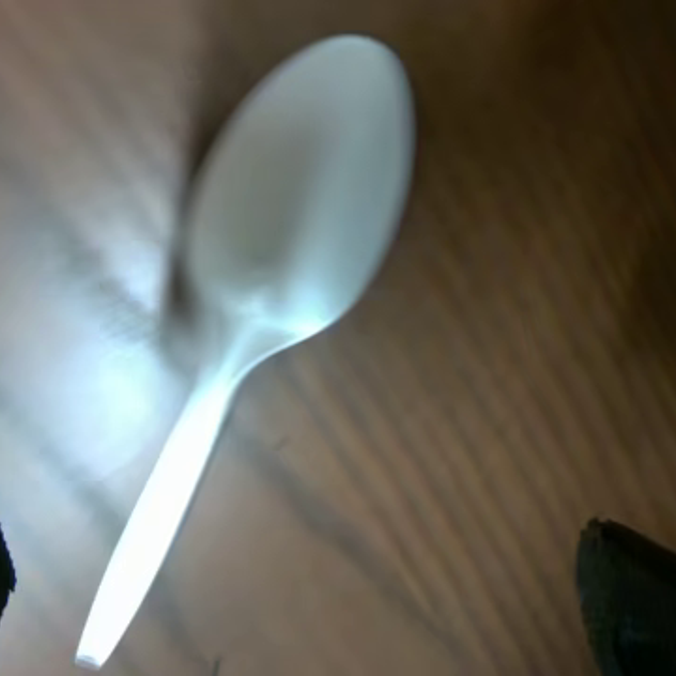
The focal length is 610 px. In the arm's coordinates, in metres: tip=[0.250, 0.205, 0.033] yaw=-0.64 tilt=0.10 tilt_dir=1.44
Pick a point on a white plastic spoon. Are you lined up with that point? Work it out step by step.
White plastic spoon: at (303, 181)
Going straight down, the gripper lands at: (290, 416)
Error right in the picture ≈ 0.002 m
Error up in the picture ≈ 0.053 m
Picture right, in the arm's axes = (cos(yaw), sin(yaw)) = (cos(-0.64), sin(-0.64)) = (0.802, -0.597)
Picture up, in the arm's axes = (-sin(yaw), cos(yaw)) = (0.597, 0.802)
Move = error right × picture right + error up × picture up = 0.002 × (0.802, -0.597) + 0.053 × (0.597, 0.802) = (0.033, 0.041) m
Target = tip + move = (0.250, 0.205) + (0.033, 0.041) = (0.283, 0.246) m
Length of the move = √(0.033² + 0.041²) = 0.053 m
Lined up (within 0.02 m)? 0.053 ≥ 0.02, so no
